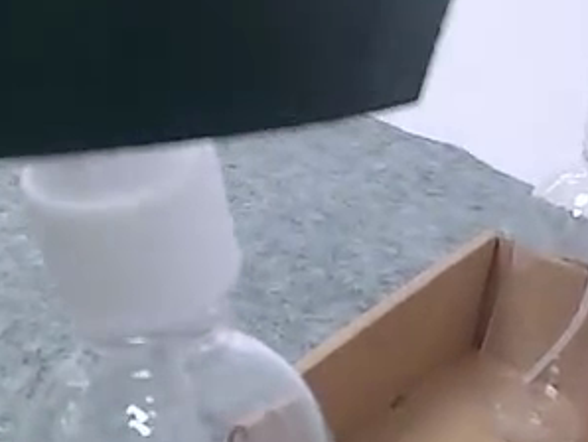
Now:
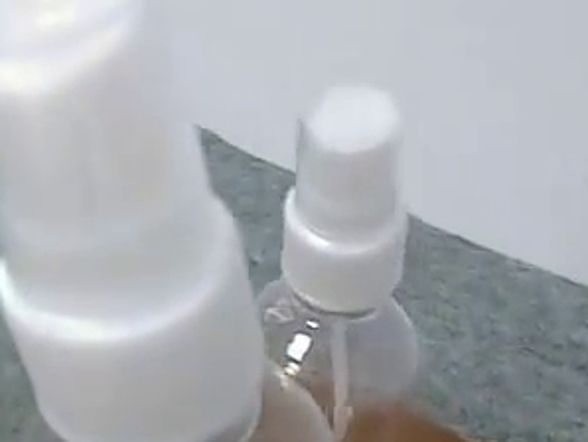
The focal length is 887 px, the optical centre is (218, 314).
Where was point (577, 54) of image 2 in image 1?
out of view
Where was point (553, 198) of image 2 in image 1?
out of view
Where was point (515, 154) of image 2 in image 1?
out of view
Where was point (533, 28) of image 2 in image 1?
out of view
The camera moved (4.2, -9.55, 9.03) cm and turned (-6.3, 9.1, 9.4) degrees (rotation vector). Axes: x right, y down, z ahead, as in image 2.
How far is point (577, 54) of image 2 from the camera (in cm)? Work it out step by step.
Same point in image 1: out of view, so can't triangulate
Depth by eye ≈ 38.0 cm
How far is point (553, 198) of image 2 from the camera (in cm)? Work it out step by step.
Same point in image 1: out of view, so can't triangulate
Depth by eye ≈ 41.9 cm
